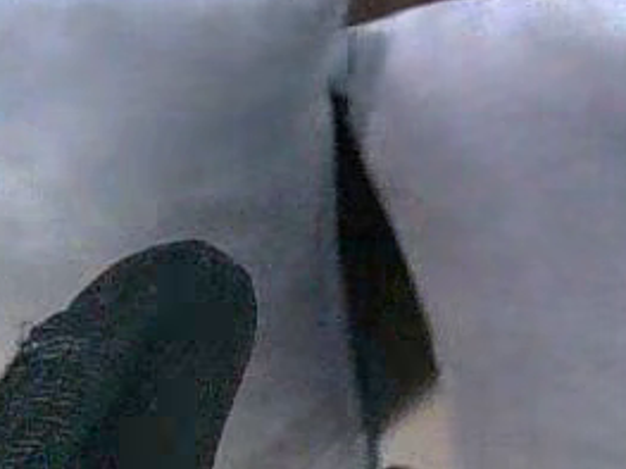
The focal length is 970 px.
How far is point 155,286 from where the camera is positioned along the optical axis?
8.7 cm

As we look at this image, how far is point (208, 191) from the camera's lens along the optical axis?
0.428 meters

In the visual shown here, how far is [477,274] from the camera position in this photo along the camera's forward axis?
461 mm

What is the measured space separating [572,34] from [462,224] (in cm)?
10.2

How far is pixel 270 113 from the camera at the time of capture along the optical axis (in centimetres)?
40.6

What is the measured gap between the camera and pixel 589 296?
0.439 meters

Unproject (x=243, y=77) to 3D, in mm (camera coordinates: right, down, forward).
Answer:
(-26, -62, 393)

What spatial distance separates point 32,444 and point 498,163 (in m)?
0.371

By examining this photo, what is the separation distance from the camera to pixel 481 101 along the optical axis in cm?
41.6

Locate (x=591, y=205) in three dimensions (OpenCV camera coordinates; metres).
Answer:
(0.123, -0.013, 0.419)

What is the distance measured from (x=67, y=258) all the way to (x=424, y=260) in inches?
6.58

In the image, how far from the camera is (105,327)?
3.15 inches

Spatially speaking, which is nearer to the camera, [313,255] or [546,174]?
[546,174]

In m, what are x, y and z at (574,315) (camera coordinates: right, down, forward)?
(0.123, 0.038, 0.446)

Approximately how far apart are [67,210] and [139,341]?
36.9 cm

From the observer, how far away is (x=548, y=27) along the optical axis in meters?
0.404

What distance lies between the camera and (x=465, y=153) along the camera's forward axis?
42.8 cm

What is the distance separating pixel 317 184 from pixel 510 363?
0.434 ft

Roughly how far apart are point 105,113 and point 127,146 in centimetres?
1.6
